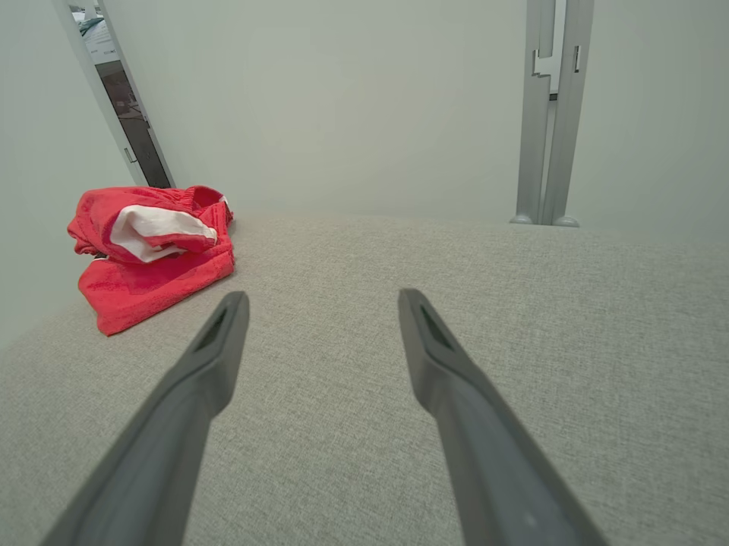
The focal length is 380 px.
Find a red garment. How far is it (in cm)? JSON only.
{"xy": [156, 228], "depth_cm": 36.8}
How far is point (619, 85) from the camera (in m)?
0.493
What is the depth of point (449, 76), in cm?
60.3
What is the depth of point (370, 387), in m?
0.240
